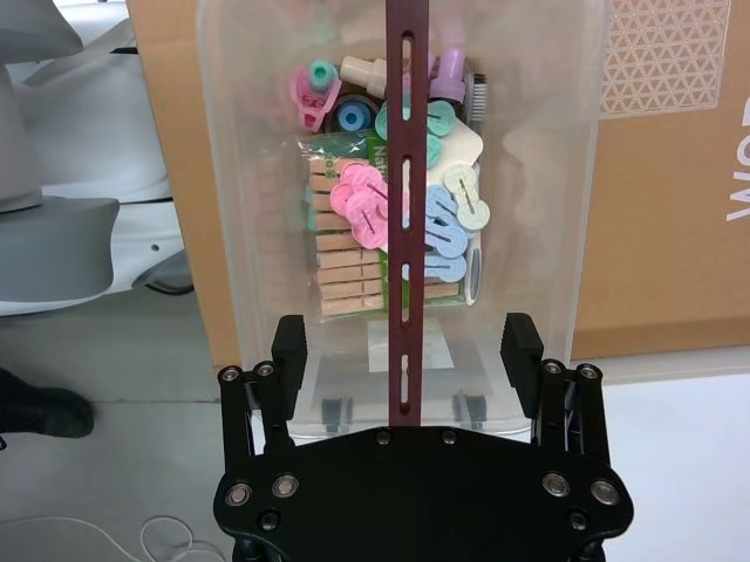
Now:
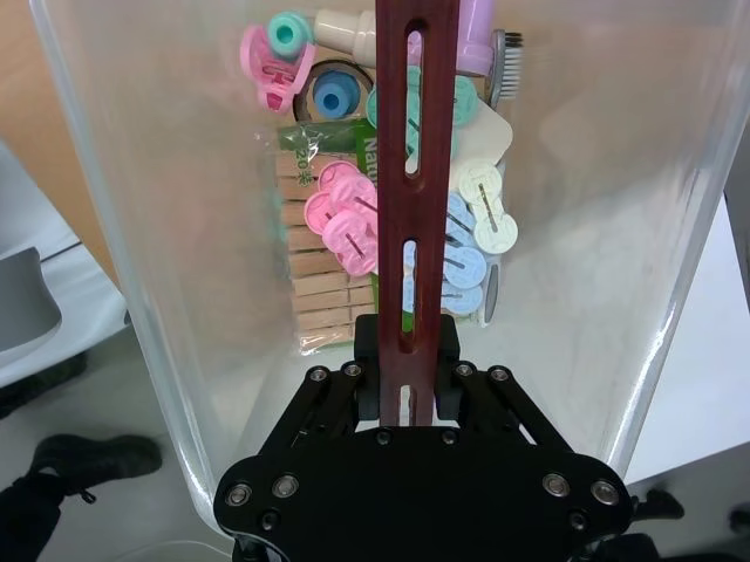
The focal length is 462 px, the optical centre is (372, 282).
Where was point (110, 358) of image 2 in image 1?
[84, 308]
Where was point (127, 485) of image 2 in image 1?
[43, 441]
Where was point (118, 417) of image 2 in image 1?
[66, 369]
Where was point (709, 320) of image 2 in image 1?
[734, 497]
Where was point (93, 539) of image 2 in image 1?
out of view
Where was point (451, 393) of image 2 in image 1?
moved
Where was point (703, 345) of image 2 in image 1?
[720, 518]
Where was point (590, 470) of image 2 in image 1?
on the gripper
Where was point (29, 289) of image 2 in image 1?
[100, 244]
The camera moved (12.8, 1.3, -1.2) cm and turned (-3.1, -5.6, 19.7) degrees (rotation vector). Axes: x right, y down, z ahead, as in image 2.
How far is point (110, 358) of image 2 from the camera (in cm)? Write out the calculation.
In image 1: (84, 308)
Lens distortion: small
Without the rotation = (84, 308) rotated by (3.1, 5.6, -19.7) degrees = (164, 365)
Shift in x = 164 - 110 = 54 px
Pixels from centre = 164 - 372 = -208 px
Depth = (focal length * move right - pixels from centre * move ahead) / shift = (462 * 12.8 - (-208) * (-1.2)) / 54 = (5913.6 - 249.6) / 54 = 5664 / 54 = 104.9 cm
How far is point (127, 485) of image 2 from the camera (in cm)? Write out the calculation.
In image 1: (43, 441)
Lens distortion: small
Without the rotation = (43, 441) rotated by (3.1, 5.6, -19.7) degrees = (174, 492)
Shift in x = 174 - 127 = 47 px
Pixels from centre = 174 - 372 = -198 px
Depth = (focal length * move right - pixels from centre * move ahead) / shift = (462 * 12.8 - (-198) * (-1.2)) / 47 = (5913.6 - 237.6) / 47 = 5676 / 47 = 120.8 cm
